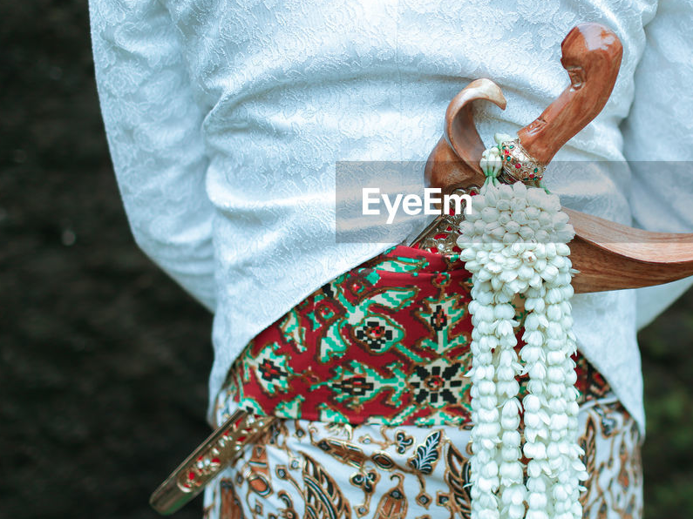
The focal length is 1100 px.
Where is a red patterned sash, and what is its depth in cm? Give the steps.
Location: (376, 349)
Edges: (232, 369), (580, 355)
Span in the image = √((580 - 232)² + (369 - 355)²) = 348 px
Real span ≈ 26.2 cm
Distance from the camera = focal length · real span / span in the image = 1100 · 26.2 / 348 = 82.8 cm
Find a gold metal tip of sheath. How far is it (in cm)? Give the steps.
Location: (210, 460)
Edges: (154, 508), (275, 416)
Span in the image = √((275 - 154)² + (508 - 416)²) = 152 px
Real span ≈ 12.2 cm
Distance from the camera = focal length · real span / span in the image = 1100 · 12.2 / 152 = 88.3 cm
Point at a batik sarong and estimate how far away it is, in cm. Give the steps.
Location: (388, 437)
Edges: (217, 421), (639, 454)
Span in the image = √((639 - 217)² + (454 - 421)²) = 423 px
Real span ≈ 32.3 cm
Distance from the camera = focal length · real span / span in the image = 1100 · 32.3 / 423 = 84.0 cm
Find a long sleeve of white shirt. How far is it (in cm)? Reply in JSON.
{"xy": [148, 111], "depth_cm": 93.2}
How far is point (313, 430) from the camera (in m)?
0.841
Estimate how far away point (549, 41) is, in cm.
79.9
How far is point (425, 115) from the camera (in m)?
0.797
